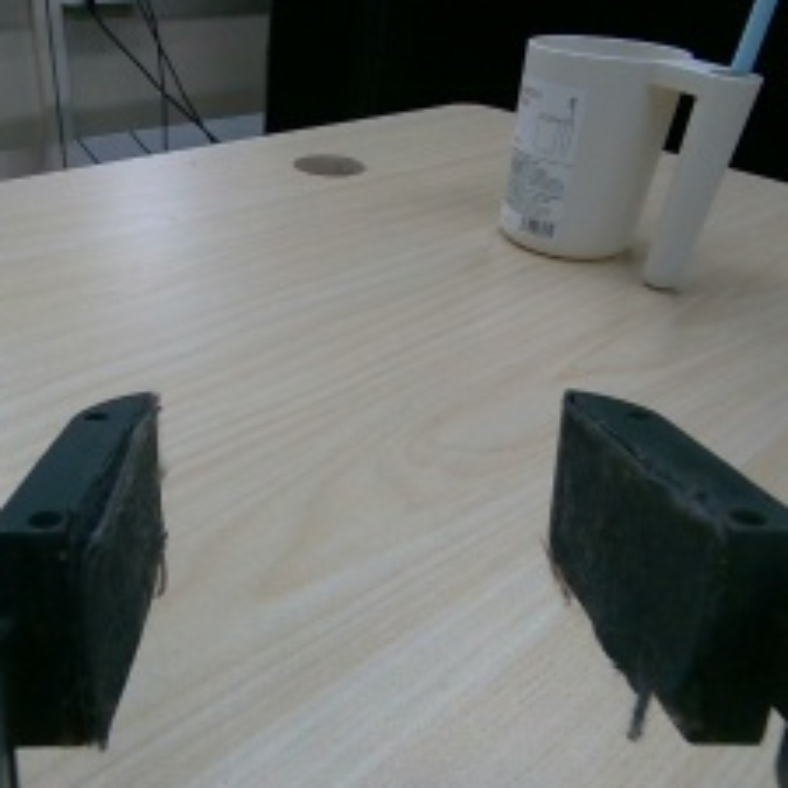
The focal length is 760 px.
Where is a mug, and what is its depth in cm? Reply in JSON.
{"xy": [604, 85], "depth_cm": 33.9}
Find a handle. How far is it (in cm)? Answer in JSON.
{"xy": [723, 89], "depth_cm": 30.8}
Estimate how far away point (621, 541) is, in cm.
8.5
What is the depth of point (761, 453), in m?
0.258
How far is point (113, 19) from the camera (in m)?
1.540
